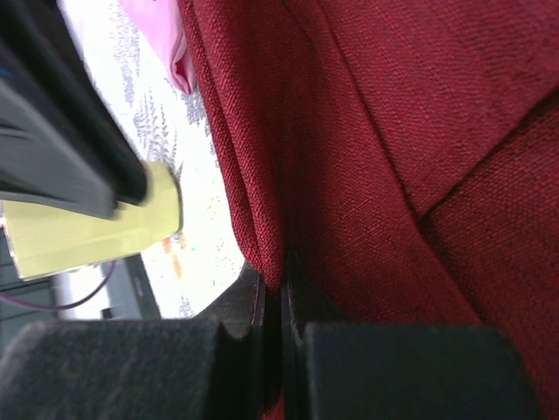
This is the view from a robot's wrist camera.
- Which is nearer to the camera, would you say: the napkin at (393, 131) or the spot at pixel (83, 221)?
- The napkin at (393, 131).
- Is it the case that the spot at pixel (70, 255) is closer to the camera than the spot at pixel (286, 201)? True or false?
- False.
- Of the spot at pixel (182, 164) and the spot at pixel (266, 51), which one is farther from the camera?
- The spot at pixel (182, 164).
- please estimate depth for the spot at pixel (297, 129)
Give it in metres.
- Approximately 0.129 m.
- Estimate how far from the lens the spot at pixel (367, 281) is. Give it in metres.
- Approximately 0.113 m.
- Find the real distance, not the image one, between the spot at pixel (70, 255) and the napkin at (393, 131). Give it in metres.
- Approximately 0.228 m.
- Report the point-to-point distance between the spot at pixel (182, 164) and the spot at pixel (266, 51). Give it in metres.
- Approximately 0.158 m.
